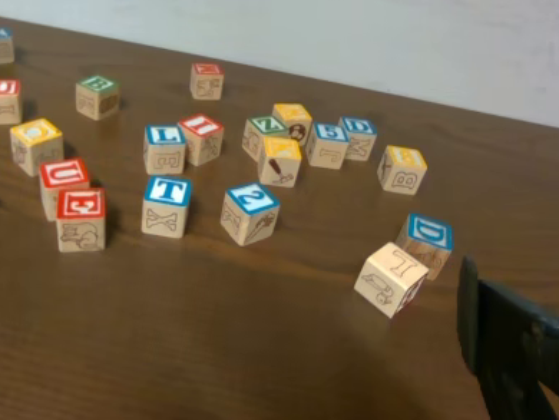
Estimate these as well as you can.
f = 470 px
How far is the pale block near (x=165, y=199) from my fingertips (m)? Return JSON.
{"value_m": 0.221}
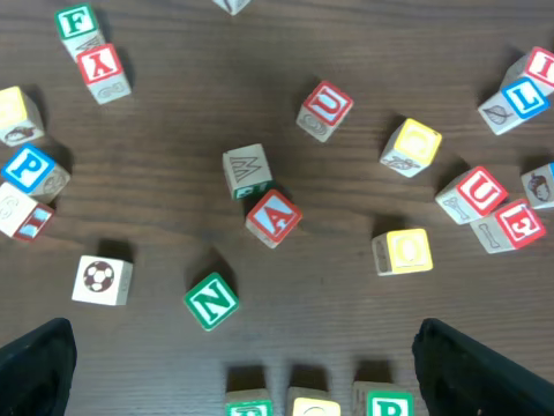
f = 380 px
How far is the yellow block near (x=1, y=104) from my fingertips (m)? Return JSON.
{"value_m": 0.282}
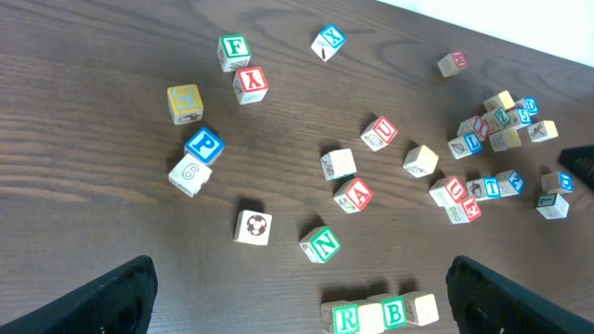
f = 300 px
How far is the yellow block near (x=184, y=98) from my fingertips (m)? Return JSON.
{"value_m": 0.267}
